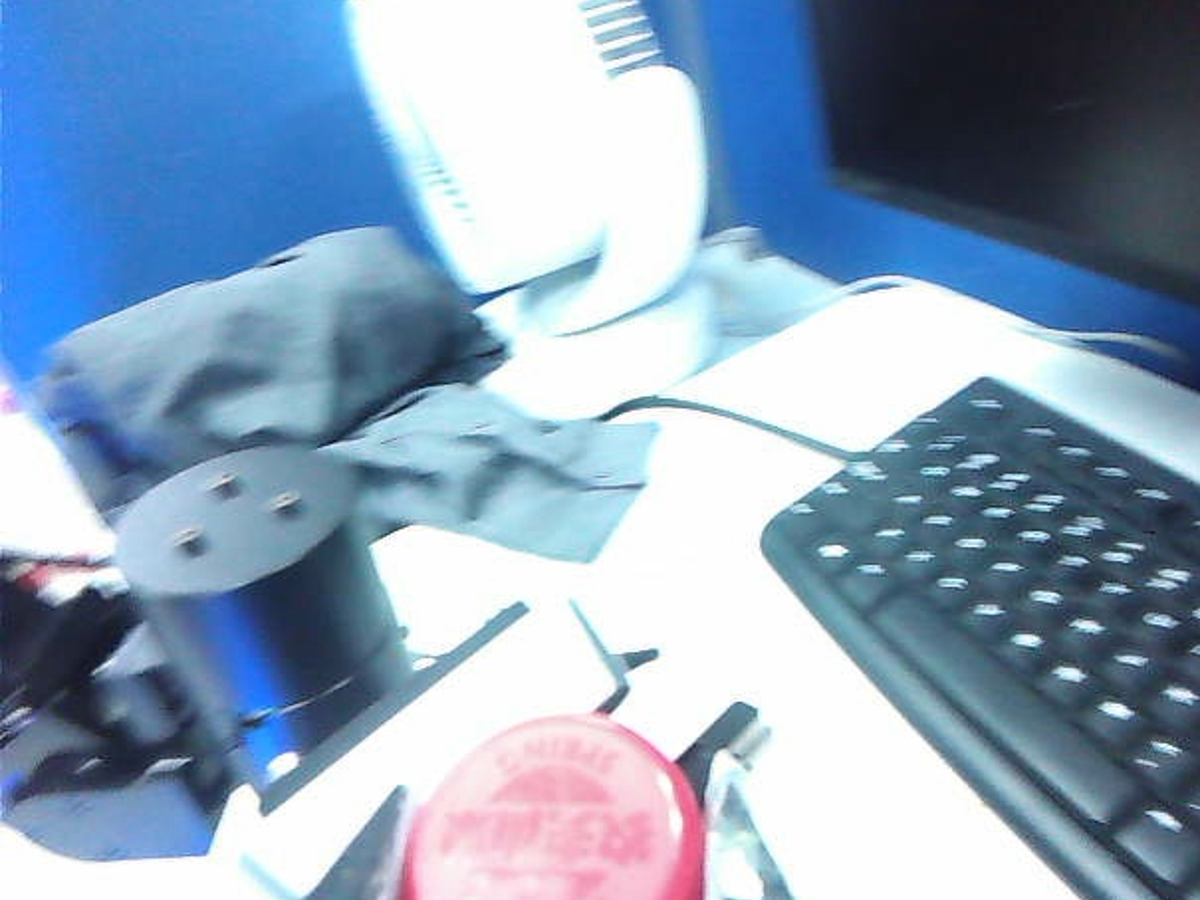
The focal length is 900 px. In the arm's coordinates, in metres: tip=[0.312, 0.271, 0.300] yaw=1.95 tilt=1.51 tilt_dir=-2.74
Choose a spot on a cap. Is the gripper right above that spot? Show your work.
Cap: pixel (552, 845)
Spot straight below the gripper: (561, 799)
Offset right in the picture ≈ 0.000 m
Offset up in the picture ≈ -0.005 m
Picture right, in the arm's axes = (cos(yaw), sin(yaw)) = (cos(1.95), sin(1.95)) = (-0.370, 0.929)
Picture up, in the arm's axes = (-sin(yaw), cos(yaw)) = (-0.929, -0.370)
Move = offset right × picture right + offset up × picture up = 0.000 × (-0.370, 0.929) + (-0.005) × (-0.929, -0.370) = (0.005, 0.002) m
Target = tip + move = (0.312, 0.271) + (0.005, 0.002) = (0.317, 0.273) m
Distance to move = √(0.005² + 0.002²) = 0.005 m
Lined up (within 0.02 m)? 0.005 < 0.02, so yes
